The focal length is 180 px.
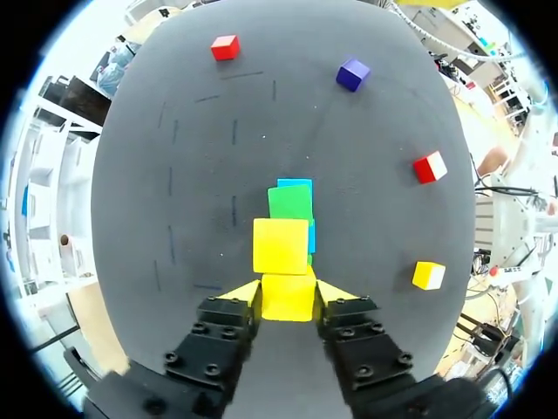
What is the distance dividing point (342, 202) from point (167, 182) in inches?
8.08

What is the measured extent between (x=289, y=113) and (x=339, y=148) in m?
0.069

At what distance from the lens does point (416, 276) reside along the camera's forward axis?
0.596ft

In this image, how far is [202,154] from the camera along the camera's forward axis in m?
0.188

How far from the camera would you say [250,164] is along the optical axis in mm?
188

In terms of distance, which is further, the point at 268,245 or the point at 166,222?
the point at 166,222

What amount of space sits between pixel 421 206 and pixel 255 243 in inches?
8.21

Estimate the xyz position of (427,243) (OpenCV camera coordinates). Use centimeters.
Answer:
(18.4, 3.9, 18.7)

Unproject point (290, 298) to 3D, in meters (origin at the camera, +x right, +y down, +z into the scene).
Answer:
(0.002, 0.049, 0.098)

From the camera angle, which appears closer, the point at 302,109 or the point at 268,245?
the point at 268,245

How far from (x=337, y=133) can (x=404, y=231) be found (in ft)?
0.456

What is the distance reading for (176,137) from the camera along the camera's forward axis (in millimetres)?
189

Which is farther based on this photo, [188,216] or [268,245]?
[188,216]

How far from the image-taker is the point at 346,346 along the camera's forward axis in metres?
0.052

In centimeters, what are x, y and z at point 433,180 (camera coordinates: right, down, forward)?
(17.2, -3.9, 16.3)

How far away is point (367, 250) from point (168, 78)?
386 mm

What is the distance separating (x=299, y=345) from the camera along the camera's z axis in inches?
7.29

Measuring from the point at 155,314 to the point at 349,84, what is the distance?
411 millimetres

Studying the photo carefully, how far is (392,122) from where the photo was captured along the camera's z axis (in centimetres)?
18.9

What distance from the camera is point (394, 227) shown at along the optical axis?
187 mm

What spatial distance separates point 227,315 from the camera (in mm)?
68
